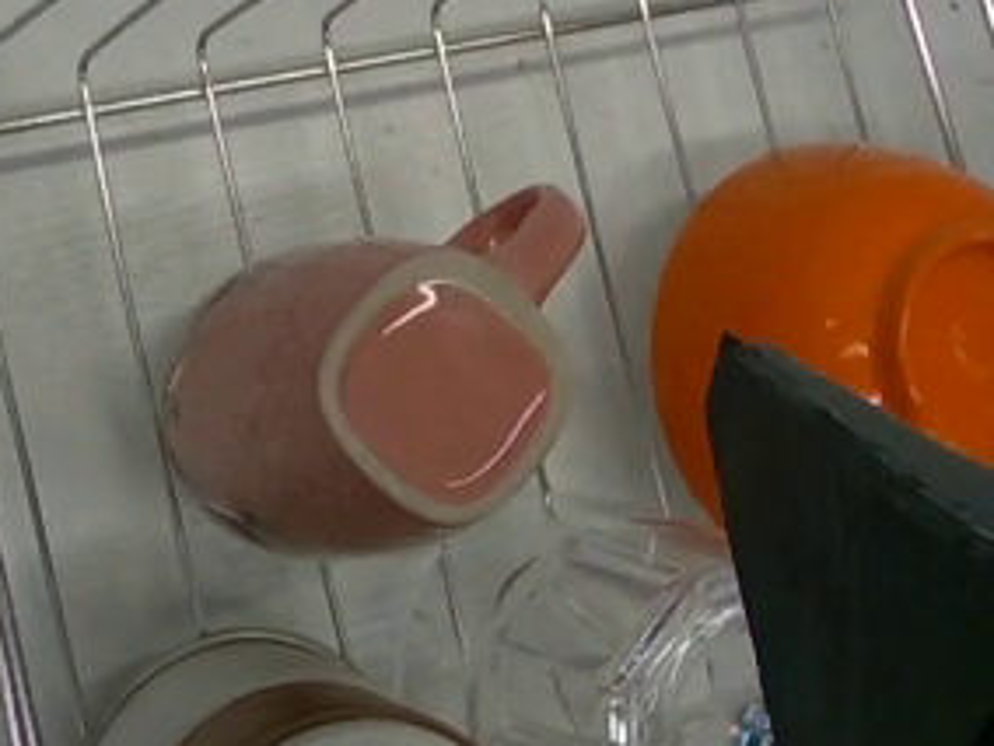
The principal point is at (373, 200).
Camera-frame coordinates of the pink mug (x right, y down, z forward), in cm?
(-0.1, 3.2, 23.0)
